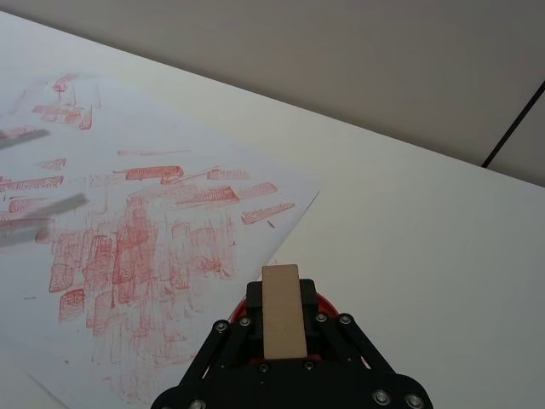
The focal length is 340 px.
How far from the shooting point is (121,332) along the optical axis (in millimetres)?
178

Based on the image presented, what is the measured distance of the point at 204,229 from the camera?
229 mm

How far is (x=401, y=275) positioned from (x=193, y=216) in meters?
0.15

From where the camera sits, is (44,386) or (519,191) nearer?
(44,386)

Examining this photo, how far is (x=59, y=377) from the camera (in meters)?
0.16

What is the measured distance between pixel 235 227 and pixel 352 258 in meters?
0.08

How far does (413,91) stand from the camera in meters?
0.29

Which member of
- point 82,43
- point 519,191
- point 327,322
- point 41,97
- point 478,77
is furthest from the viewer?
point 82,43

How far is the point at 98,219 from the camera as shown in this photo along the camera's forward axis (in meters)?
0.23

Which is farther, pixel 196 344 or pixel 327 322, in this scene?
pixel 196 344

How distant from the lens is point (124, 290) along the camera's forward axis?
0.635 ft

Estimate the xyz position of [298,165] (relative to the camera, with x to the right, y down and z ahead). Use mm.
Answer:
(23, -33, 281)

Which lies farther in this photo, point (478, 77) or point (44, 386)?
point (478, 77)

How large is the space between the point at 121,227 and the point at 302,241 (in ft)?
0.40

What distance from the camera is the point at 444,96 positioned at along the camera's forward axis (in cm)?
28.1

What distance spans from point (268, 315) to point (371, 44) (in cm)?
23.9

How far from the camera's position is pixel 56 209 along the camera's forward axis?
0.23 m

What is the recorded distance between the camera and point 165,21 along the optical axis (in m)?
0.34

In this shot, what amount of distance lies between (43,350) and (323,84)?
29.2 cm

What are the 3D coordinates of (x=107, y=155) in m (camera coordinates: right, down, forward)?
(-0.130, -0.039, 0.266)

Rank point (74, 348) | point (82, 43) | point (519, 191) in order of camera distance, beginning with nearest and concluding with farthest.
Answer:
point (74, 348), point (519, 191), point (82, 43)

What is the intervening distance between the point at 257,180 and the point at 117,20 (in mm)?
258

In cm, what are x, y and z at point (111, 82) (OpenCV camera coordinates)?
(-15.9, -12.3, 33.3)
